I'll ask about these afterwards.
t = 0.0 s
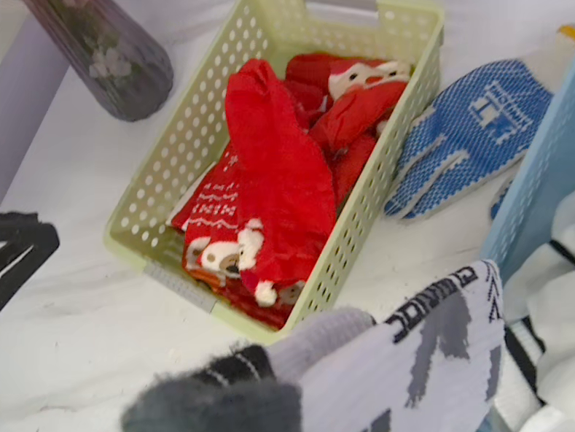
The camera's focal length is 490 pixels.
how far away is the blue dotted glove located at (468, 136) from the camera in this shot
44.8cm
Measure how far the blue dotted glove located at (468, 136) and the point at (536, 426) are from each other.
23.1cm
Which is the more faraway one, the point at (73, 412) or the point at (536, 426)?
the point at (73, 412)
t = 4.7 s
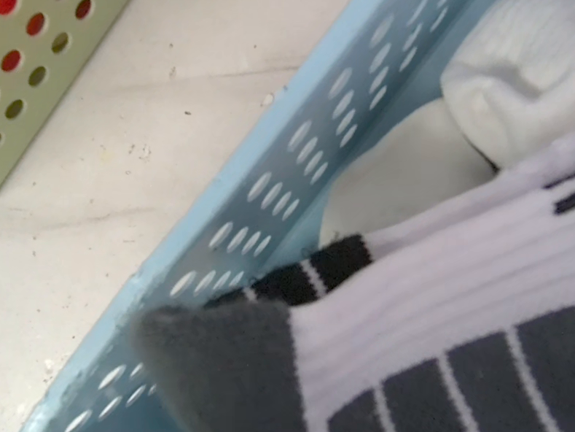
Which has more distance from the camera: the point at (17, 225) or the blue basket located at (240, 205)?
the point at (17, 225)
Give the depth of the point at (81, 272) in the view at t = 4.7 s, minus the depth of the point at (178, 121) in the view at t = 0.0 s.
-27.9cm
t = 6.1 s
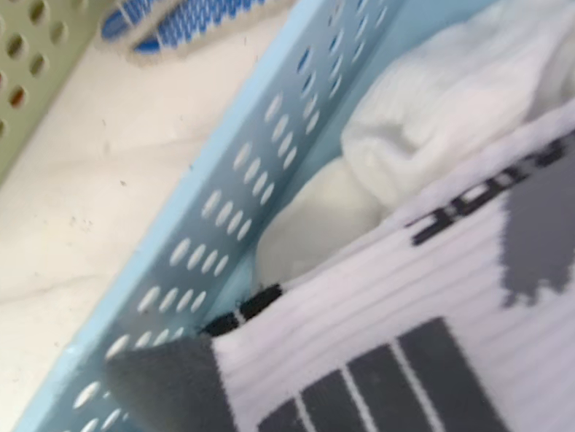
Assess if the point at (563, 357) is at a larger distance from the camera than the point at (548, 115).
no
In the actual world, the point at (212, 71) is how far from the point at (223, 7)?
2.4cm
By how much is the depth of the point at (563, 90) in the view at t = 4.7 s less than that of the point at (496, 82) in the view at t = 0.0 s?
33.6cm
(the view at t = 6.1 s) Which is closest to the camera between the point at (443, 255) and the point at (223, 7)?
the point at (443, 255)
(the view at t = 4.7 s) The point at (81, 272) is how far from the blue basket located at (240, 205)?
11.3cm
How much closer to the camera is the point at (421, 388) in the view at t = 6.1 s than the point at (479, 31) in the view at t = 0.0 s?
37.8cm
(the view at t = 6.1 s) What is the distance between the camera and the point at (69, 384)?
11.6cm
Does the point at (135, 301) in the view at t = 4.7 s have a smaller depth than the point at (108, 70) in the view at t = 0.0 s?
yes
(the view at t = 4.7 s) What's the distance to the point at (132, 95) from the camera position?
20.2cm
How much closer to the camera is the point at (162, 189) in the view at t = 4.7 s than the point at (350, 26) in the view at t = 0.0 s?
28.3cm
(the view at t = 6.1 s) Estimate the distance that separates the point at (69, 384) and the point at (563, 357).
11.8cm
